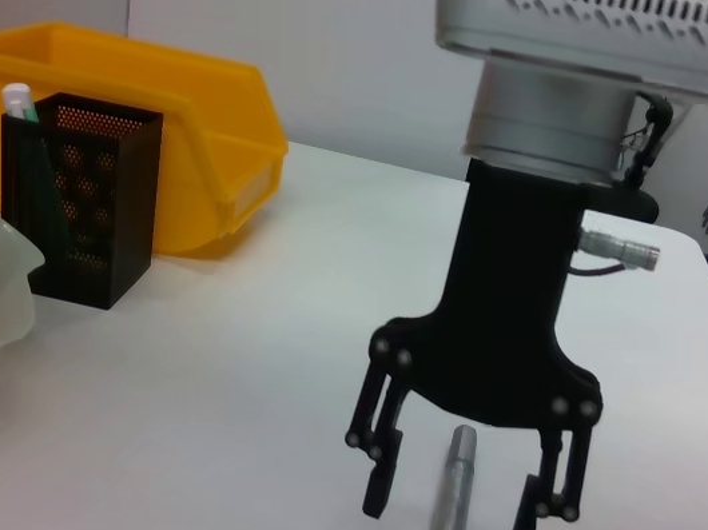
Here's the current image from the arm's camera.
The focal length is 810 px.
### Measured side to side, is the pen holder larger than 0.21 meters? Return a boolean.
false

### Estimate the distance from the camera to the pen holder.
roughly 0.470 meters

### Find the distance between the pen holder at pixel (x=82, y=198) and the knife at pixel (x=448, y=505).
roughly 0.261 meters

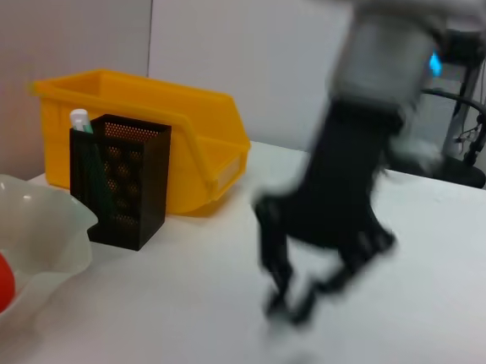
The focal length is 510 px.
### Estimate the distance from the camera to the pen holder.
roughly 0.472 meters

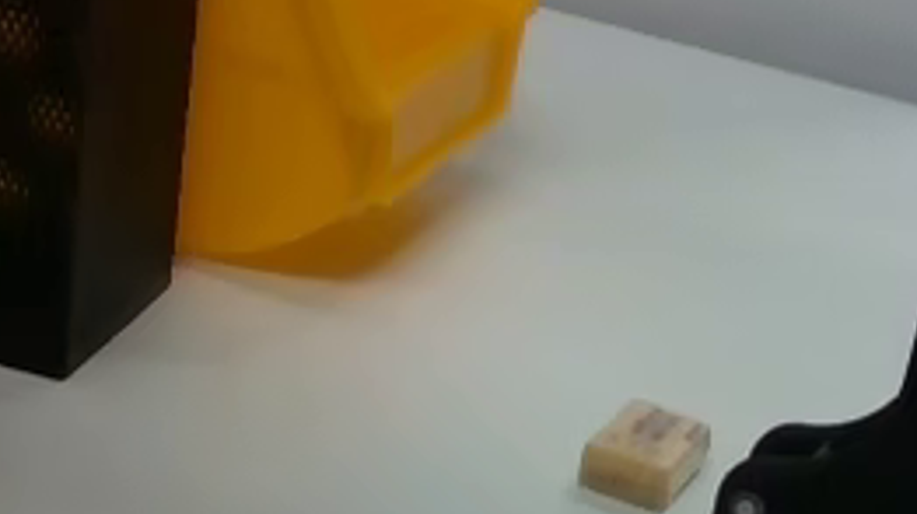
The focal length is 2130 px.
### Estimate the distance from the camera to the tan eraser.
roughly 0.500 meters

